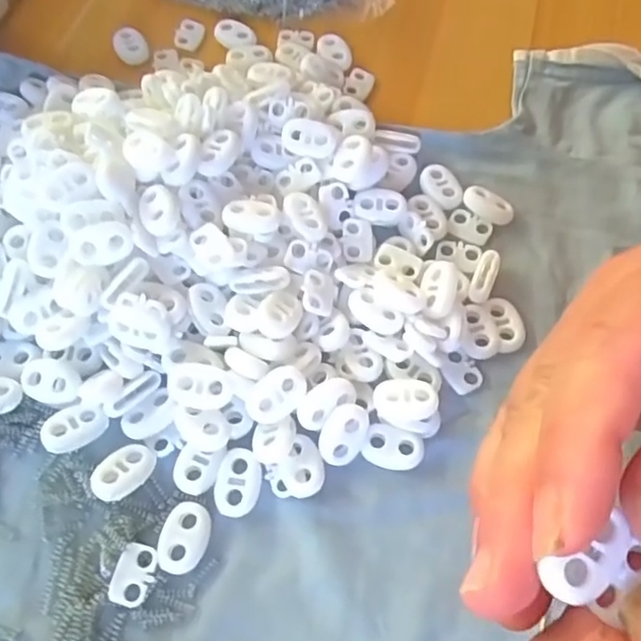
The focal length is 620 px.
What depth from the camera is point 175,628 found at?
193 millimetres

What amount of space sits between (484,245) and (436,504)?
4.26 inches

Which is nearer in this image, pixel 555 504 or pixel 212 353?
pixel 555 504

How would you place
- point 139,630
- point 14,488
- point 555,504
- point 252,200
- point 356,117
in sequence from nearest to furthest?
point 555,504, point 139,630, point 14,488, point 252,200, point 356,117

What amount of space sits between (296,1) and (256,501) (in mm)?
250

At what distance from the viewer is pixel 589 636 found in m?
0.121

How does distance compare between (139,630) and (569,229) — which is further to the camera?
(569,229)

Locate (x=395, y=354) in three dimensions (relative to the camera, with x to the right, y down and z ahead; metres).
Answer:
(0.027, 0.012, 0.226)

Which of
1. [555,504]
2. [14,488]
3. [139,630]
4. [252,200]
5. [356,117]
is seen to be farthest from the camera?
[356,117]

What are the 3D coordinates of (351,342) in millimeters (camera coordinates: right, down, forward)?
(12, 8, 232)

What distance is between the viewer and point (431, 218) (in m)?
0.260

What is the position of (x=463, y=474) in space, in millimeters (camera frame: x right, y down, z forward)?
(49, 53, 215)

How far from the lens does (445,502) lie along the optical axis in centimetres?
21.1

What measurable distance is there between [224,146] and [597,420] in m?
0.179

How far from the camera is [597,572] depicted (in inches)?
4.86

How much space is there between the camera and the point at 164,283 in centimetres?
23.1

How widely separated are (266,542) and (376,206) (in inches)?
5.31

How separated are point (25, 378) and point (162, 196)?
0.082 meters

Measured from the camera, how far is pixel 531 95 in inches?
11.38

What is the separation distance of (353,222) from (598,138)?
124 millimetres

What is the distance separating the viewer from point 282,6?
1.042 feet

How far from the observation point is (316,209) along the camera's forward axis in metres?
0.242

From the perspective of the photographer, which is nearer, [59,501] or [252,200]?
[59,501]
